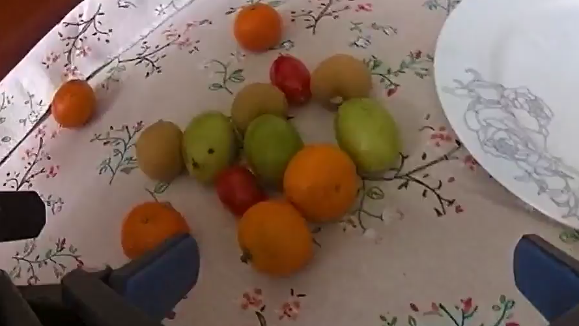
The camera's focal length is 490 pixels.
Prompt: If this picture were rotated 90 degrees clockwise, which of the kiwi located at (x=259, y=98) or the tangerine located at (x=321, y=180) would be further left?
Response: the tangerine

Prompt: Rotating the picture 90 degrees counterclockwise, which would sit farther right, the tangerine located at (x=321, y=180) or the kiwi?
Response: the tangerine

